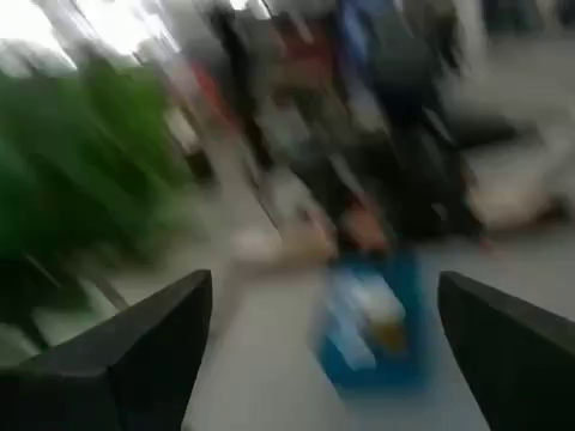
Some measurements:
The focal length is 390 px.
depth of the teal bin at 369,322	0.494 meters.
depth of pixel 433,348	0.491 meters.
depth of pixel 209,369	0.590 meters.
depth of pixel 267,293	0.744 meters.
depth of pixel 566,242	0.604 meters.
depth of pixel 297,303	0.682 meters.
sensor-to-pixel 491,295 distance	0.086 meters.
estimated 3D distance, pixel 209,369 to the teal bin at 369,322	0.264 meters.
